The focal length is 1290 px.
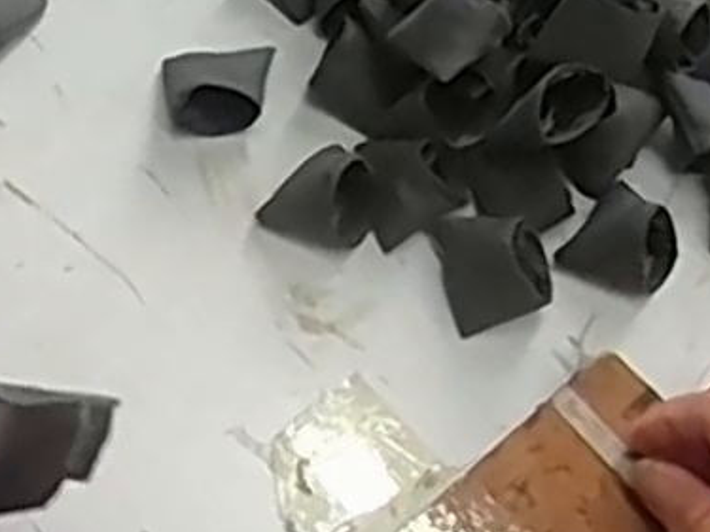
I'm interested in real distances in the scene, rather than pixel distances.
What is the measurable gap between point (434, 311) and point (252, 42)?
13.6 centimetres

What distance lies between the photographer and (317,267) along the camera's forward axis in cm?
48.5

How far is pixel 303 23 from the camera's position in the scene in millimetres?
527

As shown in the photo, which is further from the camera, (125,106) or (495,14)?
(125,106)

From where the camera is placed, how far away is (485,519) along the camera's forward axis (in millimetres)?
435

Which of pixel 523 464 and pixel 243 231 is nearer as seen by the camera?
pixel 523 464

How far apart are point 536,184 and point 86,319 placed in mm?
174

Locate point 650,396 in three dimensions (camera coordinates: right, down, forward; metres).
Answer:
(0.102, 0.045, 0.452)

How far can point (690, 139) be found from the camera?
18.92 inches

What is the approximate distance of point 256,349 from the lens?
0.472 meters

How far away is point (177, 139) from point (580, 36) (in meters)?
0.161

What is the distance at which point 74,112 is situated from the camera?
0.512 meters

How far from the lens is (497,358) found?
0.472m

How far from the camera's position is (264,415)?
0.461m

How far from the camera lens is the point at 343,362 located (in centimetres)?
46.9

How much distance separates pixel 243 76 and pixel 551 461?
7.34 inches

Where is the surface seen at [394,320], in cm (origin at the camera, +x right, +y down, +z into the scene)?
(1.5, 2.0, 47.7)

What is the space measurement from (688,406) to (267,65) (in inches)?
8.28

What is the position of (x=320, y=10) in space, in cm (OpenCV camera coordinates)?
(-1.4, -10.4, 52.1)

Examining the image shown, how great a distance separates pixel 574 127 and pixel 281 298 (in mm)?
124

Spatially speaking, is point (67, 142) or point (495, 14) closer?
point (495, 14)
